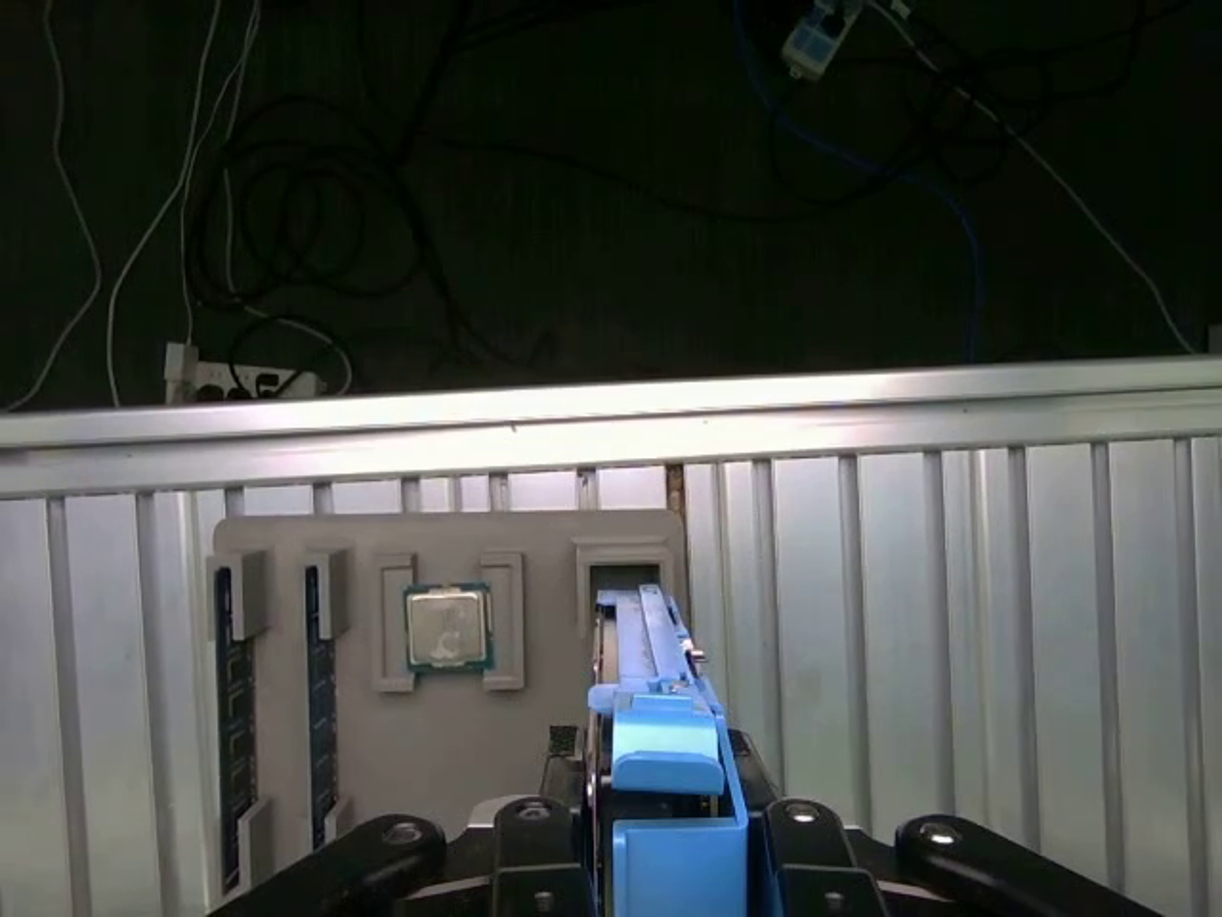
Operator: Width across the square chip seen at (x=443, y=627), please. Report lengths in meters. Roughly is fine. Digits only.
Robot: 0.04
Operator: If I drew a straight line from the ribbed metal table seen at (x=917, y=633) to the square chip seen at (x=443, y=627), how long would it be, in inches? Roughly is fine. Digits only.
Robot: 9
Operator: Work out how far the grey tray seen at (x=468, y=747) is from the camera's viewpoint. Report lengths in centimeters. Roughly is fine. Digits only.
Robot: 33
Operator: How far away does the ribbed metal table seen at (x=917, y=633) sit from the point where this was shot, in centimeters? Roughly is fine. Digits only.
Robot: 35
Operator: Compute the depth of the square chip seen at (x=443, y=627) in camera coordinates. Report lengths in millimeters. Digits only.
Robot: 322
